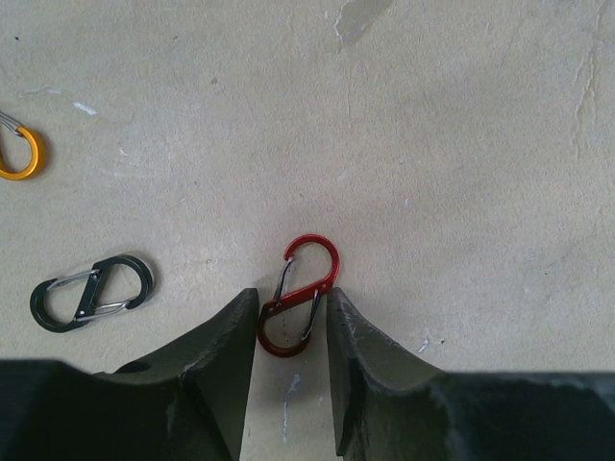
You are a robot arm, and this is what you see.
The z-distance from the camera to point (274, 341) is 15.3 cm.
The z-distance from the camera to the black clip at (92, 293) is 14.6 cm.
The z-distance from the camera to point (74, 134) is 14.9 cm.
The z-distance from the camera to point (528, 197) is 14.8 cm.
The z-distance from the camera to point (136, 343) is 15.4 cm.
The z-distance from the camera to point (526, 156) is 14.7 cm.
